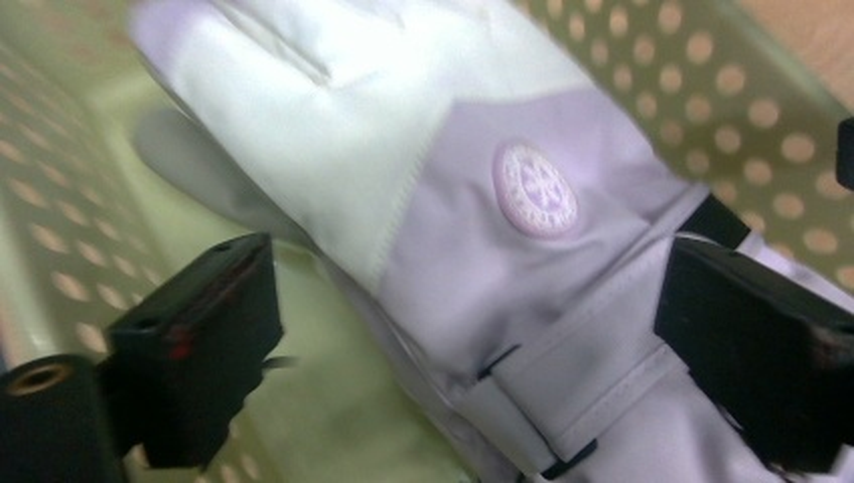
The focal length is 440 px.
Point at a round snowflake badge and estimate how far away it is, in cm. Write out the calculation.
Location: (538, 202)
Endpoints: (496, 159), (566, 229)
Size in pixels = √((566 - 496)² + (229 - 159)²) = 99 px
Actual size ≈ 2.7 cm
Distance = focal length · actual size / size in pixels = 440 · 2.7 / 99 = 12.0 cm
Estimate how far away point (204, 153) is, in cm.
18.2
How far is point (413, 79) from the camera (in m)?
0.123
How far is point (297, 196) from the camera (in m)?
0.122
